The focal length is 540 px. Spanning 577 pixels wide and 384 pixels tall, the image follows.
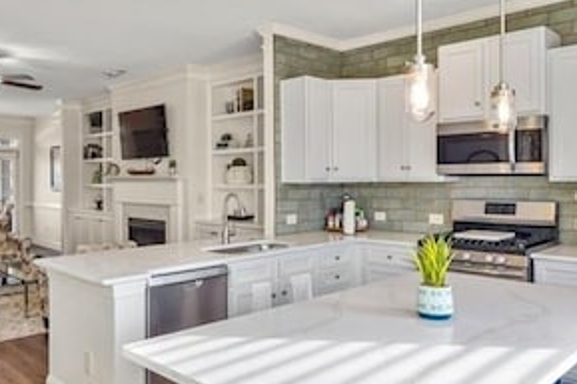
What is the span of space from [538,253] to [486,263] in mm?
316

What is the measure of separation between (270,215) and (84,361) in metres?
2.04

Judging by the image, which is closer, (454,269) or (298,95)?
(454,269)

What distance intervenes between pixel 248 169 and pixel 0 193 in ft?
26.1

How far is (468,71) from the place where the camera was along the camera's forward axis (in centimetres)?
409

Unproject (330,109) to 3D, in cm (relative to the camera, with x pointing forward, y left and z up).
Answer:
(483, -35, 75)

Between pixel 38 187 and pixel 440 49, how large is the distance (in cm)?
956

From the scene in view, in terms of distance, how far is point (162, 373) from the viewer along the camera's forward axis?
1534mm

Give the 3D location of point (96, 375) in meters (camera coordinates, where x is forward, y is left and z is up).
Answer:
(3.02, 1.10, -1.03)

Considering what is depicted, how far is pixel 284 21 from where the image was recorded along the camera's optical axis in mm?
4506

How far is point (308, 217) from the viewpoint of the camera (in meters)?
5.08

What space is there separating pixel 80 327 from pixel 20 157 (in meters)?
9.40

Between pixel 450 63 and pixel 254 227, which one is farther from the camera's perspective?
pixel 254 227

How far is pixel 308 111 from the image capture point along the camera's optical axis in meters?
4.67

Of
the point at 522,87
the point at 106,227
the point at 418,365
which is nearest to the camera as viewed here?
the point at 418,365

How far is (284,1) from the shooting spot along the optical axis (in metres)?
3.99

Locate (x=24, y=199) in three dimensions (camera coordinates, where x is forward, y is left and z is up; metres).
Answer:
(11.28, 5.77, -0.14)

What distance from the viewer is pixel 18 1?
3.81m

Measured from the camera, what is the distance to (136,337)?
9.80 ft

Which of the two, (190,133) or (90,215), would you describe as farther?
(90,215)

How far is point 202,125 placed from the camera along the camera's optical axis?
6114mm

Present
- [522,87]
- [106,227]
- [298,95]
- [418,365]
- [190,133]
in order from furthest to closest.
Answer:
1. [106,227]
2. [190,133]
3. [298,95]
4. [522,87]
5. [418,365]

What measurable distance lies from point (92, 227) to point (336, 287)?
511 cm
